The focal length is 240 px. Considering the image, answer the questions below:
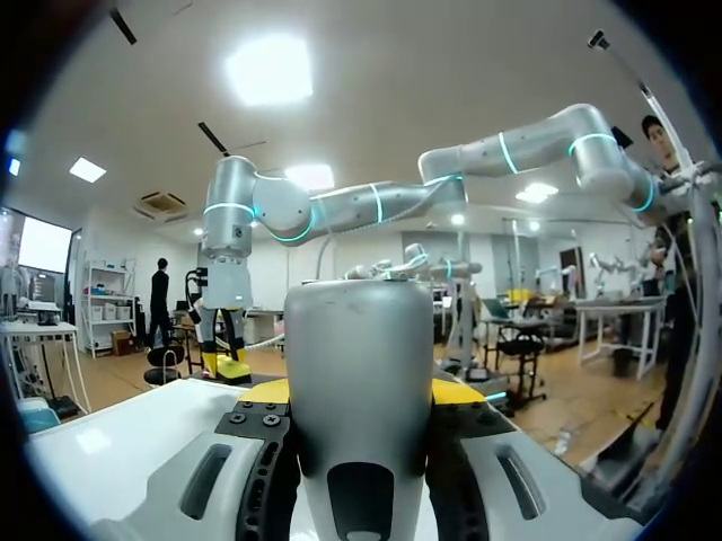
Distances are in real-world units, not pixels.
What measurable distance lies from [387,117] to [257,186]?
2.095 meters

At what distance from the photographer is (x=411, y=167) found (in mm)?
2850

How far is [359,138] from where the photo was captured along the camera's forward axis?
7.301ft

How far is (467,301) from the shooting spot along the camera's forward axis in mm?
1913

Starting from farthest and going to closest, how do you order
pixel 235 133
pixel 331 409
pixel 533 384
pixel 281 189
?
1. pixel 235 133
2. pixel 533 384
3. pixel 281 189
4. pixel 331 409

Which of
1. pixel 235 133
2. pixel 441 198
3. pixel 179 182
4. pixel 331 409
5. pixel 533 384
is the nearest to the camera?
pixel 331 409

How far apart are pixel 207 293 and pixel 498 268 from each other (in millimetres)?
6036

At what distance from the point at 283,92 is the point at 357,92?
612 millimetres

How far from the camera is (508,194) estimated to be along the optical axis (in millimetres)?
3366

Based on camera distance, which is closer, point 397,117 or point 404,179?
point 397,117

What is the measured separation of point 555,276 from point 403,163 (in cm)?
370.2

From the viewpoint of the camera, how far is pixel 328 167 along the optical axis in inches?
109.45

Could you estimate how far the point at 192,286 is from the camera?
14.650 ft

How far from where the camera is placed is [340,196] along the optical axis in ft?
1.538

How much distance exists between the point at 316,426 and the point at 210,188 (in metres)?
0.438

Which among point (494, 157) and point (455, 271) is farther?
point (455, 271)

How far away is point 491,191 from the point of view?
10.875ft

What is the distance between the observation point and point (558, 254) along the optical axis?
13.625 feet

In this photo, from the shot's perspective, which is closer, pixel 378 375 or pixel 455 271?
pixel 378 375

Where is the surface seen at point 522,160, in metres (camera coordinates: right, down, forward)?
(0.320, -0.242, 0.367)

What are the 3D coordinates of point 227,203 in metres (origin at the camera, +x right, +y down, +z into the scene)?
(-0.232, -0.126, 0.335)

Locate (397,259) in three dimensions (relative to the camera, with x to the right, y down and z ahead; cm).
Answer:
(67.8, -41.7, 516.4)

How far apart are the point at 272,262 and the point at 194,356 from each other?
2.638m
